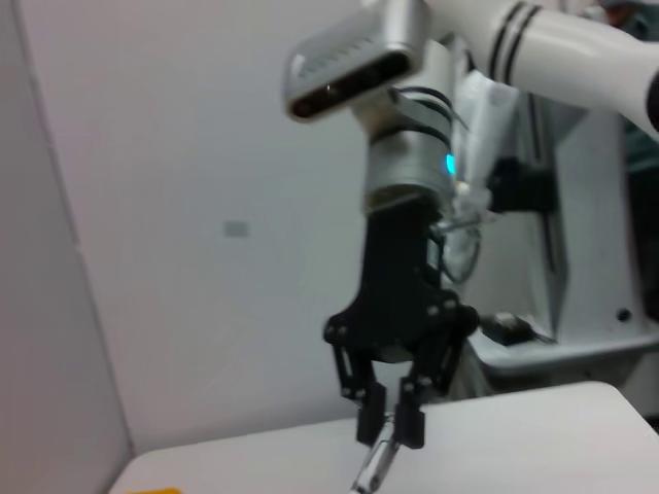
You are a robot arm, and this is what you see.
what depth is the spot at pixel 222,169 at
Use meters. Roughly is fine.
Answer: Close to 0.78 meters.
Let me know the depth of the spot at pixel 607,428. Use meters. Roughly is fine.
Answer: Estimated at 0.65 meters.
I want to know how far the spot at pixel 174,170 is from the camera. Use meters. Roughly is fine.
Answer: It's roughly 0.78 meters from the lens.
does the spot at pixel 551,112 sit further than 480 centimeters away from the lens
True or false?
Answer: false
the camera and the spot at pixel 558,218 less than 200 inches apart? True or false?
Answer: true
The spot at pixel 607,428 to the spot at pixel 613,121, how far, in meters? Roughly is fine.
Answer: Roughly 1.53 meters.
